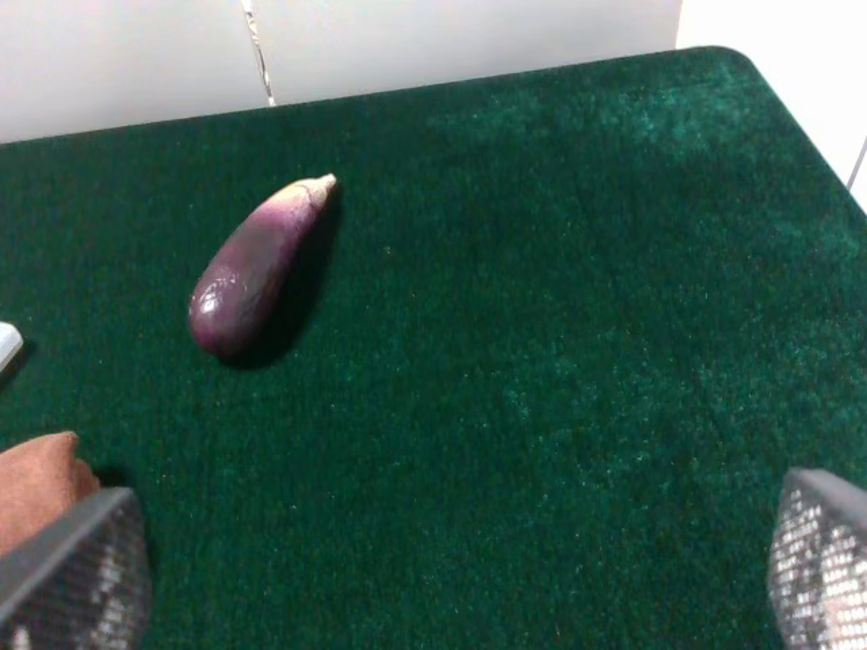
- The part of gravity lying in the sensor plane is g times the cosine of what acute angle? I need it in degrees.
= 48
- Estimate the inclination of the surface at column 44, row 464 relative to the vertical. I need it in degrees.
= 83
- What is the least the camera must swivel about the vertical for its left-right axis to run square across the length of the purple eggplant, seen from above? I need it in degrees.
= 23
